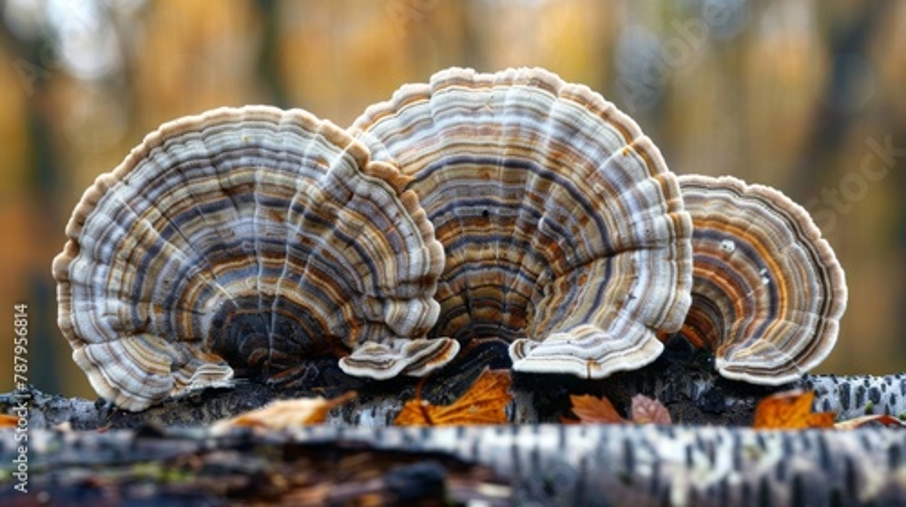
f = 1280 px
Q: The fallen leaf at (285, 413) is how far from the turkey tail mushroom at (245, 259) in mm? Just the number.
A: 58
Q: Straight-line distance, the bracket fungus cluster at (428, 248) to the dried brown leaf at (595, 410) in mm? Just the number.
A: 42
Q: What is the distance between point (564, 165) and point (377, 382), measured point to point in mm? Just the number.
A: 54
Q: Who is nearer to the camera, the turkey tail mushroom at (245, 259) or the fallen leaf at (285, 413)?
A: fallen leaf
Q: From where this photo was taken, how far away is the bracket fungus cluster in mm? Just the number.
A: 233
